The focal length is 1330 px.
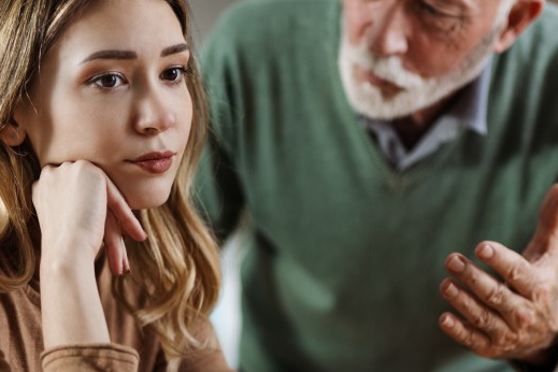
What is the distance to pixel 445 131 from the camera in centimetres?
174

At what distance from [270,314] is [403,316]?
20cm

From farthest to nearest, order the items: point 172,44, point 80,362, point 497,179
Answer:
point 497,179 → point 172,44 → point 80,362

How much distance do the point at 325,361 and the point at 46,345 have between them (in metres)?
0.78

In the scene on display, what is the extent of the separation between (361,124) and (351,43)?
0.14 m

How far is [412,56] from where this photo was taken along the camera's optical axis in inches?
64.4

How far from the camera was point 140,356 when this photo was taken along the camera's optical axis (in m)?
1.31

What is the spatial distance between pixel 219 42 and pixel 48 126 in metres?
0.69

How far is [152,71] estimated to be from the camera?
4.00 feet

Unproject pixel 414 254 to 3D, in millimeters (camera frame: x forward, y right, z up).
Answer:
(1758, 180, -91)

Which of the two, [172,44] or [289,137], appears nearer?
[172,44]

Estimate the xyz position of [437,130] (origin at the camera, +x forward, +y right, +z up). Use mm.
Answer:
(1734, 207, 72)

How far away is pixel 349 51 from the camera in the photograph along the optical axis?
168 centimetres

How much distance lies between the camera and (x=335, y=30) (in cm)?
180

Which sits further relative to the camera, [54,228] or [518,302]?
[518,302]

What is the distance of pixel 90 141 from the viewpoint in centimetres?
121

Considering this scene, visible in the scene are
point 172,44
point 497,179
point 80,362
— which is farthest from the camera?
point 497,179

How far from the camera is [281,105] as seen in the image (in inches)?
71.9

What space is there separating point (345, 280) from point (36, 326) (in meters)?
0.63

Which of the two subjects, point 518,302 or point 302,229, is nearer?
point 518,302

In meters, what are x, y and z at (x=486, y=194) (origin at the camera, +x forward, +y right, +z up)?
(1.75, 0.27, -0.01)

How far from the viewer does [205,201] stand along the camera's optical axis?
70.2 inches

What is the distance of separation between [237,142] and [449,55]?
336 mm
